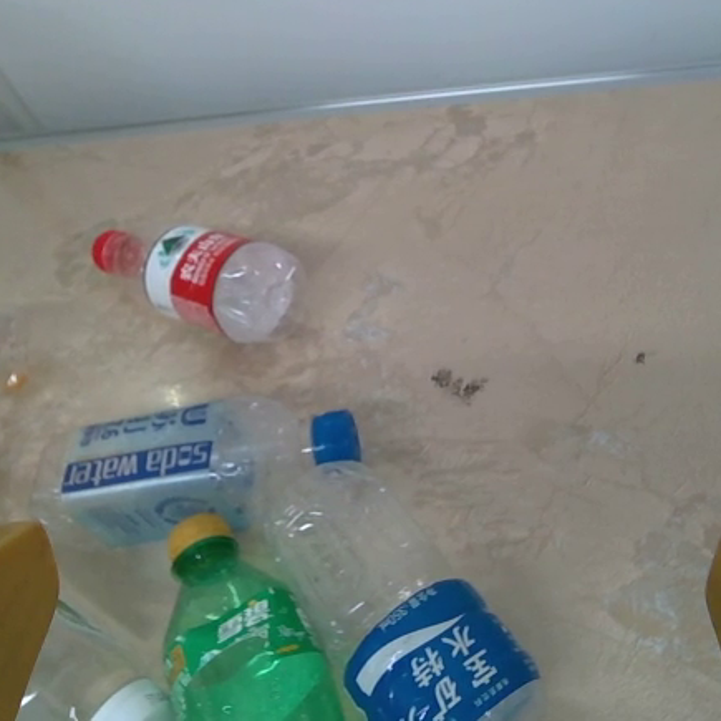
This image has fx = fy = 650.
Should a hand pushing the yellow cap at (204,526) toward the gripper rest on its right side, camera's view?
no
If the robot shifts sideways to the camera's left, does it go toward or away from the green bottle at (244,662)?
toward
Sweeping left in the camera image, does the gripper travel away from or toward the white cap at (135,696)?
toward
